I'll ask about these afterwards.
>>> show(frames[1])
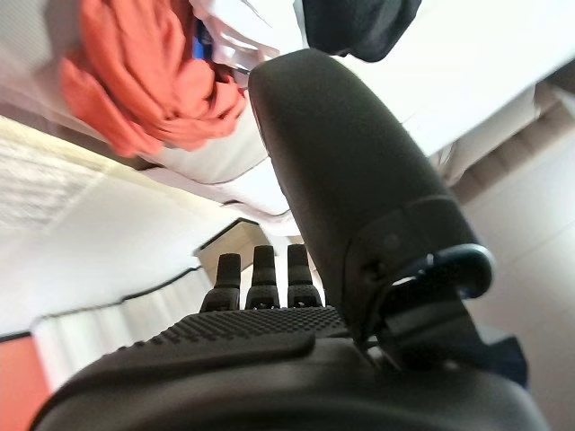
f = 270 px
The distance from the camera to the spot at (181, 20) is 28.1 centimeters.
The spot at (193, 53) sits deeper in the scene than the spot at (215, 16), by 4.1 centimeters.
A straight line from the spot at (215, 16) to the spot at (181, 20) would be 4.0 centimeters long.
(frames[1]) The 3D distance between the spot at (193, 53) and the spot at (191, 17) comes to 3.4 centimeters.
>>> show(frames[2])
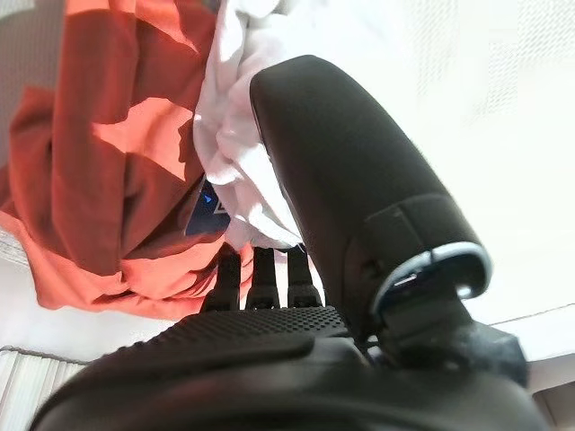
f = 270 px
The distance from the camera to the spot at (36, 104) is 14.8 centimeters.
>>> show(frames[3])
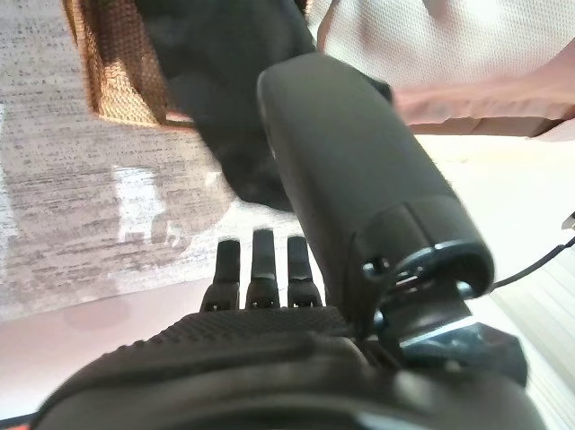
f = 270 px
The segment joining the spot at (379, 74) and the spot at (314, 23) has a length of 12.0 centimeters.
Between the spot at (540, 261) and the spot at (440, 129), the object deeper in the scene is the spot at (540, 261).
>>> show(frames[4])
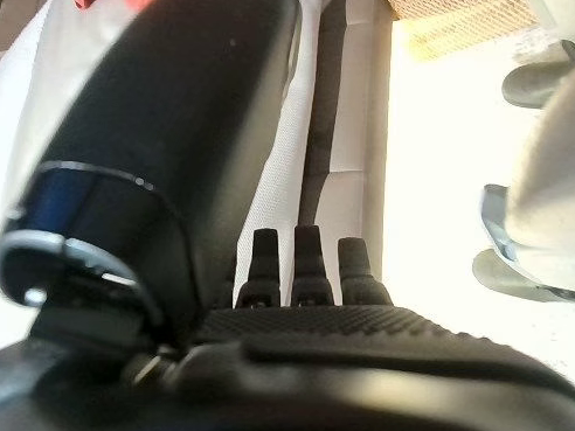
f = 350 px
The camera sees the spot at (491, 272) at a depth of 61.5 centimeters.
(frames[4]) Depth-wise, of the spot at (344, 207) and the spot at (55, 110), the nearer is the spot at (344, 207).
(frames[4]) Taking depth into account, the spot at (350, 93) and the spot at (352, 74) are 2.9 centimeters apart.
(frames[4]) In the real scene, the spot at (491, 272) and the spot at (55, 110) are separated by 79.3 centimeters, point to point.
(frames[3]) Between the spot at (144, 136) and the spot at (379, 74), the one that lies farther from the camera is the spot at (144, 136).
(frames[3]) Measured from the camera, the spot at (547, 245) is 210.7 centimeters away.
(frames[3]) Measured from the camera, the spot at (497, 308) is 231.6 centimeters away.
